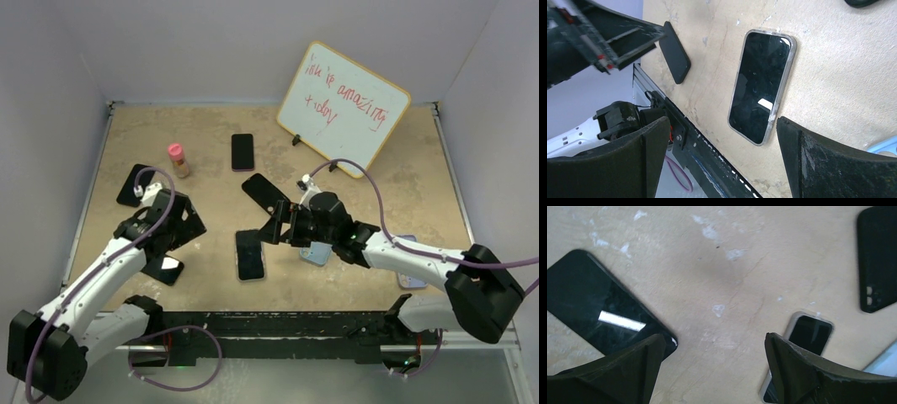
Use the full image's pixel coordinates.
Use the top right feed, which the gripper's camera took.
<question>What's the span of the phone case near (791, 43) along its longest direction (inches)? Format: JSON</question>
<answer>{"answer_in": 5.9}</answer>
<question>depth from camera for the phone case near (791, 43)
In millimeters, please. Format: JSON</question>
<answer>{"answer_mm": 200}</answer>
